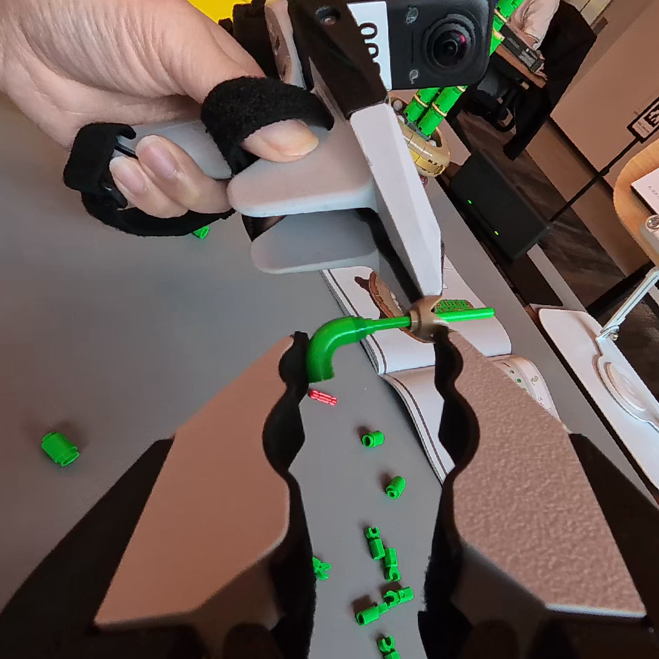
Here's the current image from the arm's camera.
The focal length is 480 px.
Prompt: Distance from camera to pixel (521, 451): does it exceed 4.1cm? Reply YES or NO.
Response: YES.

